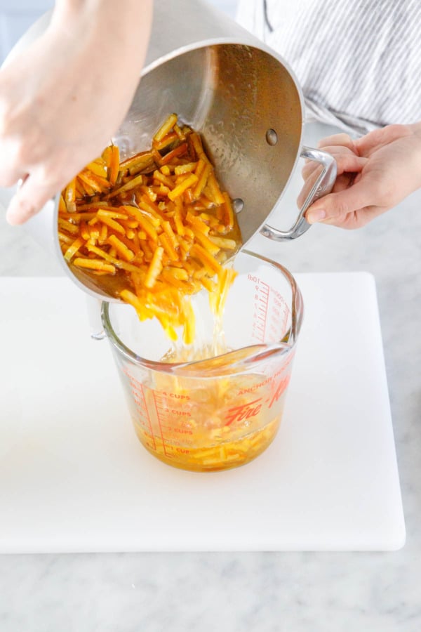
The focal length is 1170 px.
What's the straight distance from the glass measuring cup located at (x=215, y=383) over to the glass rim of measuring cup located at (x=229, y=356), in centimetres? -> 5.4 cm
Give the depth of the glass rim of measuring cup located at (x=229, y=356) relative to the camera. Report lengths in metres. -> 0.826 m
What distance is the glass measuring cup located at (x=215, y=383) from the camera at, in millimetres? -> 875 mm
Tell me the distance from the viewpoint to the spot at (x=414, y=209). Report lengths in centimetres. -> 113.3 cm
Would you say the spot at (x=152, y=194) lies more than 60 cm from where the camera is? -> Yes
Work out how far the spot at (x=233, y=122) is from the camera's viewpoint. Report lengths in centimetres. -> 85.9 cm
